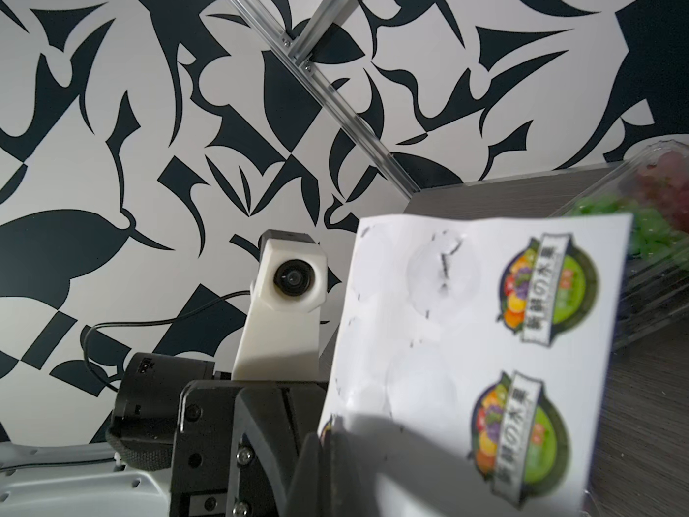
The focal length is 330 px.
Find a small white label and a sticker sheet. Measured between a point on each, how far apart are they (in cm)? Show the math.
Small white label: pixel (554, 242), depth ≈ 7.0 cm
Sticker sheet: pixel (478, 324), depth ≈ 8.0 cm
Difference in the image plane ≈ 2.2 cm
Depth difference = 8.0 − 7.0 = 1.0 cm
Distance = √(difference in the image plane² + depth difference²) = √(2.2² + 1.0²) = 2.4 cm
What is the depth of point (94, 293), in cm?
59.5
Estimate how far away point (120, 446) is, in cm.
20.5
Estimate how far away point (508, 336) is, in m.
0.075
